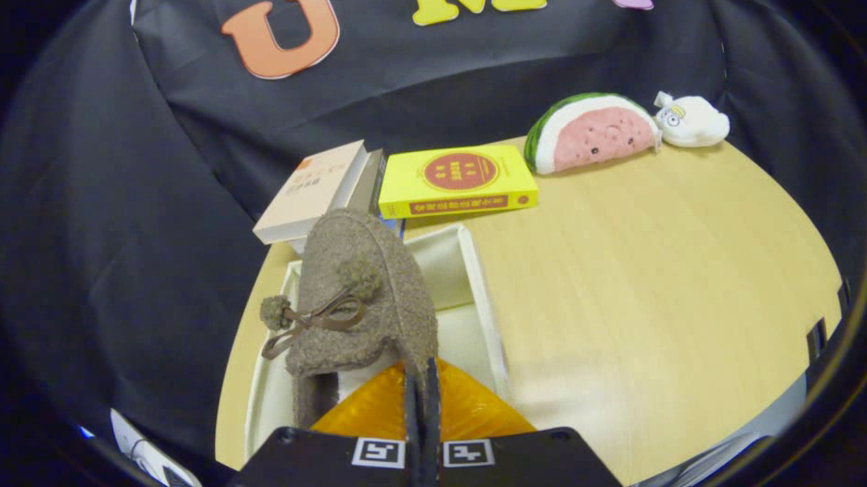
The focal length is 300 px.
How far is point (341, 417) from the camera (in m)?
0.08
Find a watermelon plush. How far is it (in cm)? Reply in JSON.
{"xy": [593, 129], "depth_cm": 47.4}
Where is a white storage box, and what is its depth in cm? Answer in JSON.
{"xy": [445, 248], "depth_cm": 25.7}
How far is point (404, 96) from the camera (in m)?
0.70
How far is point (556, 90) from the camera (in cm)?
69.7
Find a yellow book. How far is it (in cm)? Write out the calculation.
Position in the image: (452, 180)
Edges: (382, 187), (531, 174)
Size in the image = sqrt((531 - 382)^2 + (187 - 174)^2) = 150 px
True size: about 26.5 cm
Depth = focal length * true size / size in the image = 300 * 26.5 / 150 = 53.0 cm
